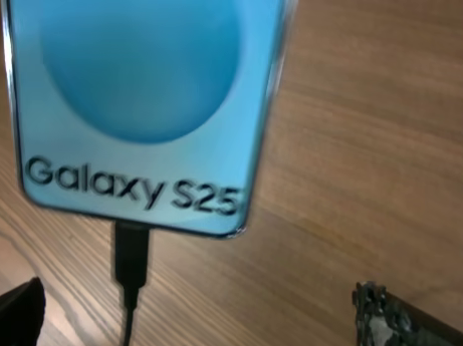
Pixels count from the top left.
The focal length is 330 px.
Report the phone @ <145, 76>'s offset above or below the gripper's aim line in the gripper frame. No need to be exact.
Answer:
up by 0.06 metres
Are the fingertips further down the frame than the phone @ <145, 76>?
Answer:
yes
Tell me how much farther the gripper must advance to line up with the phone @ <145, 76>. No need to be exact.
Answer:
approximately 0.02 metres
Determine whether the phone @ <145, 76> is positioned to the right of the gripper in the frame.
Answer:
no
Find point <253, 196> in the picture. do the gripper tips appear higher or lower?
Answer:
lower
